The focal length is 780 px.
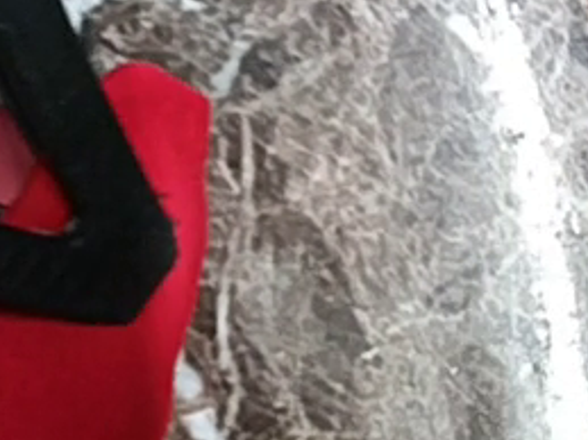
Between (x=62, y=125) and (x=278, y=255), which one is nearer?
(x=62, y=125)

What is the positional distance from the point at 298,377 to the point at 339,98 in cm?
4.8

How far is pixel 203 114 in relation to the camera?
11.9cm

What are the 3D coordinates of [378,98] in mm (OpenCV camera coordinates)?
(15, -21, 134)

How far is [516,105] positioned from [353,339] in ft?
0.16

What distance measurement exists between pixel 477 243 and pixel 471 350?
0.058ft

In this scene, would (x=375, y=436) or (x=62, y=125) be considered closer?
(x=62, y=125)

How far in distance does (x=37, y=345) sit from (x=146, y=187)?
27 mm

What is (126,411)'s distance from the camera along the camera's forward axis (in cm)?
10.9

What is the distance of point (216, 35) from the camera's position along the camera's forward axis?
0.14 meters

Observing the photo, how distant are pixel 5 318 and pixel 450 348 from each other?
7.1 cm

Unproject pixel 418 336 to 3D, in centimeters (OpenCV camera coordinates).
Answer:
(2.1, 2.0, 12.9)

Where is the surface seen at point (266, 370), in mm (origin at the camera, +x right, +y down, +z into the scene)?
(-4, 25, 130)

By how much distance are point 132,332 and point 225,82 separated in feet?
0.16

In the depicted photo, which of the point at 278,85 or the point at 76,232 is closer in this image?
the point at 76,232

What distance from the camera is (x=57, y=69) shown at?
0.09 m

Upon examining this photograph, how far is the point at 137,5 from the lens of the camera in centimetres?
13.8

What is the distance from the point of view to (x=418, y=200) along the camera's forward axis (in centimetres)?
13.1

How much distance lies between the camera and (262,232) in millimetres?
132

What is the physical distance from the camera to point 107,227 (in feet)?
0.34

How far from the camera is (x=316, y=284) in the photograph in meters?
0.13
